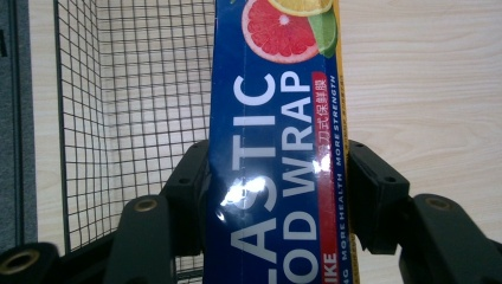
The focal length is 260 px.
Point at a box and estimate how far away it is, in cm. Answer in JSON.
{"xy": [280, 240], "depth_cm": 7.6}
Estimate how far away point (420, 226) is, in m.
0.06
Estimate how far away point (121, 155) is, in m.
0.27
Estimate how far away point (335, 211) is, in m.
0.08
